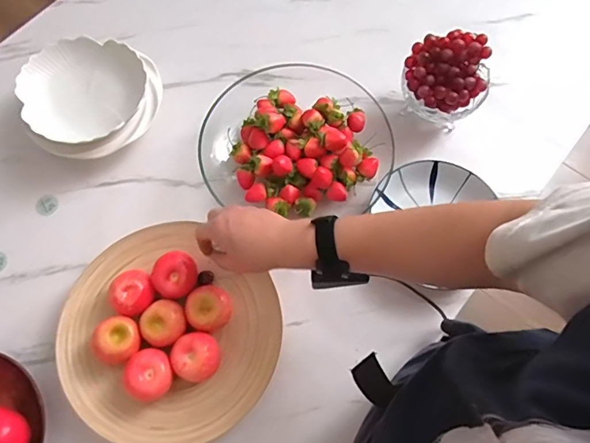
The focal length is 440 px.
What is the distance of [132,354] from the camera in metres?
0.562

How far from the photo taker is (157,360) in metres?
0.559

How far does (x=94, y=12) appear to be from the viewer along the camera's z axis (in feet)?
2.752

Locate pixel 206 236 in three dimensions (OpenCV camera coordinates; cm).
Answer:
(-10.8, 1.8, 54.1)

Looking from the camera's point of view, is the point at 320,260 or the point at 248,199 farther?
the point at 248,199

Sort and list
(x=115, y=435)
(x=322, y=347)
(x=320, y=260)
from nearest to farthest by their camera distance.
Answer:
(x=320, y=260) → (x=115, y=435) → (x=322, y=347)

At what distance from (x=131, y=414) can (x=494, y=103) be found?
1013 mm

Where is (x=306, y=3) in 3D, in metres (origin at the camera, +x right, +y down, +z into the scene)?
(0.023, -0.418, 0.852)

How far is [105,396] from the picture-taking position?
575 millimetres

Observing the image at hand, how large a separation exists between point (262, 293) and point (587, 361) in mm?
449

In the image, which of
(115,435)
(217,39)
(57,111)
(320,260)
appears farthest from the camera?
(217,39)

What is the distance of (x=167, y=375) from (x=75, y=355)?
0.132 m

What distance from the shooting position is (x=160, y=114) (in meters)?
0.754

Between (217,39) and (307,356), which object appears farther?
(217,39)

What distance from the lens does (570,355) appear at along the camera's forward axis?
235 millimetres

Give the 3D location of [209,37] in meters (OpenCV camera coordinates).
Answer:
(-0.157, -0.336, 0.809)

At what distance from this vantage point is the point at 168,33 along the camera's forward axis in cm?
78.7

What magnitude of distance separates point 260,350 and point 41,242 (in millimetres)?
380

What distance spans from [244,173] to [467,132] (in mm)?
680

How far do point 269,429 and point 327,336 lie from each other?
14.4 centimetres

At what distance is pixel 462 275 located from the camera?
438 mm

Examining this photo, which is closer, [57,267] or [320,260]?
[320,260]

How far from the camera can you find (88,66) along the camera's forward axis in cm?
71.6
